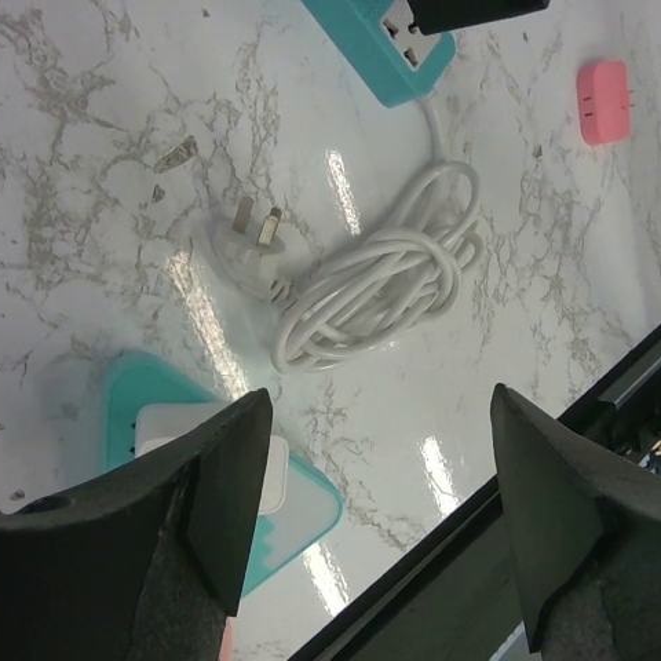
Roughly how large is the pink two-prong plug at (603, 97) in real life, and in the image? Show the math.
True span: about 6.7 cm
Endpoints: (600, 59), (607, 143)
Span in the image = sqrt((607 - 600)^2 + (143 - 59)^2) = 84 px
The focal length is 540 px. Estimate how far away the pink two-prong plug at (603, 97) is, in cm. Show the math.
Depth = focal length * true span / span in the image = 540 * 6.7 / 84 = 43.1 cm
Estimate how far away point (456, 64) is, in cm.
36.6
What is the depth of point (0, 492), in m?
0.234
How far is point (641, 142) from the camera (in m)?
0.521
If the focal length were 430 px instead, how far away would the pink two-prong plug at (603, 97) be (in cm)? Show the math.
Depth = focal length * true span / span in the image = 430 * 6.7 / 84 = 34.3 cm
